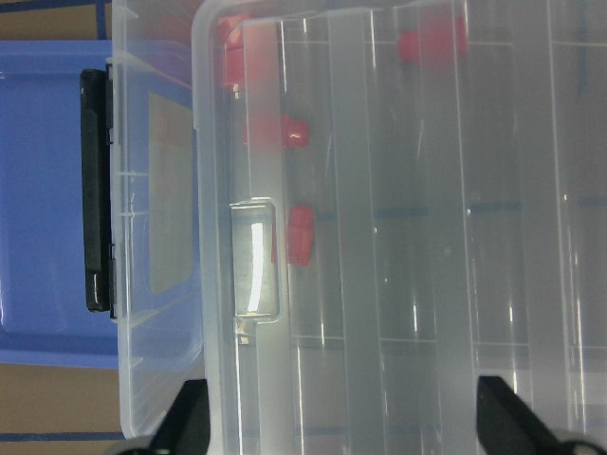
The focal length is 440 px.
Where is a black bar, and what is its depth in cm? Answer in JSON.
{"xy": [94, 190], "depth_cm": 31.0}
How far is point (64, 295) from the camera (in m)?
0.48
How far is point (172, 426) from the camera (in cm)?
11.6
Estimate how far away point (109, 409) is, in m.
0.48
